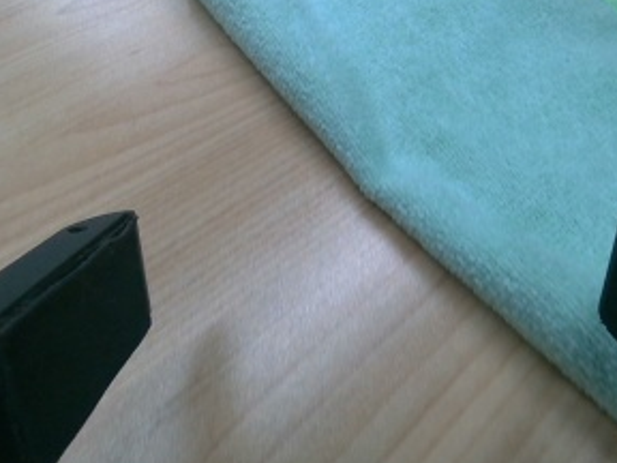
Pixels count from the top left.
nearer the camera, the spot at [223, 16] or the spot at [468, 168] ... the spot at [468, 168]
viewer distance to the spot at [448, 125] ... 6 inches
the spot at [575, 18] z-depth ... 6 inches
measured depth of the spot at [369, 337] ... 5 inches
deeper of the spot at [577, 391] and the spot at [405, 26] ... the spot at [405, 26]
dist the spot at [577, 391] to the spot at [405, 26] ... 5 inches
